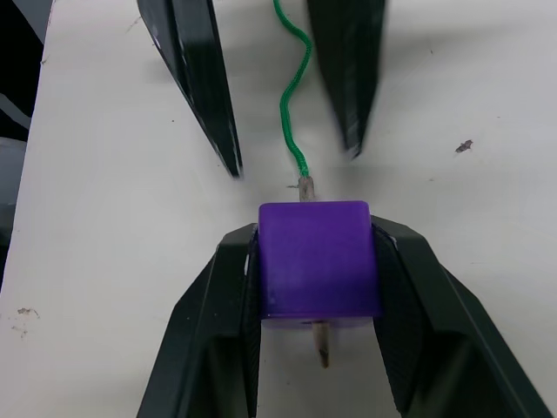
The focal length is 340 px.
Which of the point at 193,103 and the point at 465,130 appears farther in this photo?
the point at 465,130

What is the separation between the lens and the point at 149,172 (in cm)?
12.6

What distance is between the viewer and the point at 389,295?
0.073 metres

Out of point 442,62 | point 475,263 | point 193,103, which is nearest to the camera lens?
point 193,103

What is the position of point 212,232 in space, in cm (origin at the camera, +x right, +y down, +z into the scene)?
(-2.2, 0.9, 11.5)

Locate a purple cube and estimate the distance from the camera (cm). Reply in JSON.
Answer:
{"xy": [319, 258], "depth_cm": 7.9}

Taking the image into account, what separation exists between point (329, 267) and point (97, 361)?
76 mm

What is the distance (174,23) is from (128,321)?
0.279 ft

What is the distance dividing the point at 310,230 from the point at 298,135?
56mm

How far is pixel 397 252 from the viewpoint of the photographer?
72 mm

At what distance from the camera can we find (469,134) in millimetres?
125

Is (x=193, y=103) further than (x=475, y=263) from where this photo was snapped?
No

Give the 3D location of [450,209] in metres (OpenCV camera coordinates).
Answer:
(0.058, 0.001, 0.114)

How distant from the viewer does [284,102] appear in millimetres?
134

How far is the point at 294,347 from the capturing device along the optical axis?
9.4cm

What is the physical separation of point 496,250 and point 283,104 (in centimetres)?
9.0

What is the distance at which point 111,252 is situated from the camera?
11.4 cm

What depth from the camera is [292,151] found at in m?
0.123
